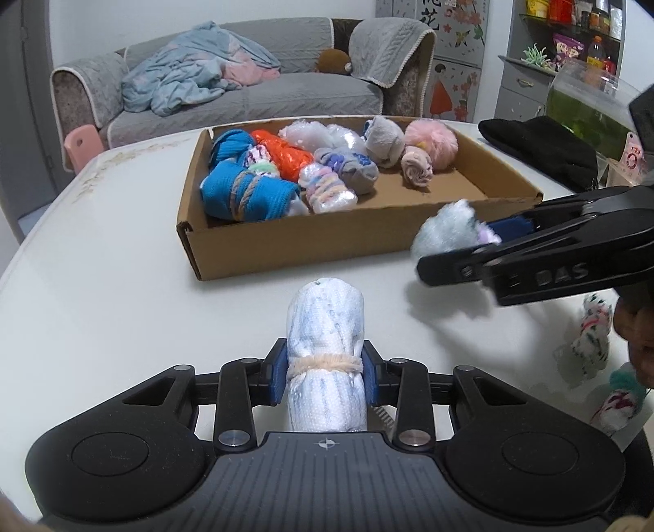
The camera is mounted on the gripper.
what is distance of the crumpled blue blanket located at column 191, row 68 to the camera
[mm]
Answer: 974 mm.
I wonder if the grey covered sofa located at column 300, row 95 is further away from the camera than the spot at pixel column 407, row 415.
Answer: Yes.
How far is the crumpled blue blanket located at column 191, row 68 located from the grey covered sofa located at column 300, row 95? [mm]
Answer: 495 mm.
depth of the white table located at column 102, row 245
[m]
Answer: 0.247 m.
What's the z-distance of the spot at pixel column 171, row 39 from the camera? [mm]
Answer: 1091 mm.
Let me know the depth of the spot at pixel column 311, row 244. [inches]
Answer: 8.3 in.
